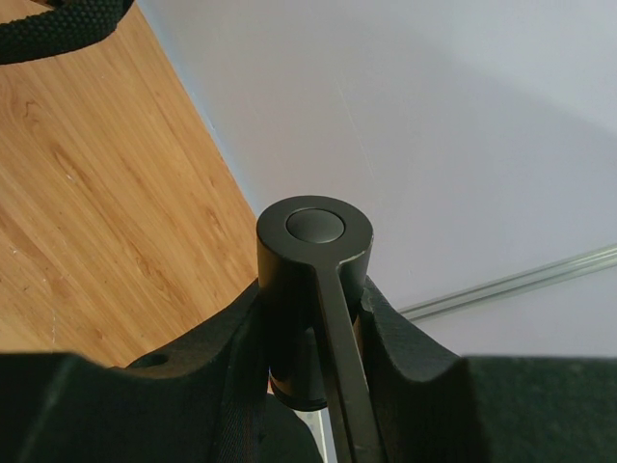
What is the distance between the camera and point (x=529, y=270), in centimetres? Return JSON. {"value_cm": 84.7}
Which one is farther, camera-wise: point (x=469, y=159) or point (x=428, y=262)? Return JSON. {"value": "point (x=428, y=262)"}
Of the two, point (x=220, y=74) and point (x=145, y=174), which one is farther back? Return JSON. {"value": "point (x=220, y=74)"}
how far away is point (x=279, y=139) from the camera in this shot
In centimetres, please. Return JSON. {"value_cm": 73.9}
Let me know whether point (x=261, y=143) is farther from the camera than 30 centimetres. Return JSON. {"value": true}
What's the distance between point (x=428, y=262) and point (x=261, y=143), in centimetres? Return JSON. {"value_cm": 41.6}
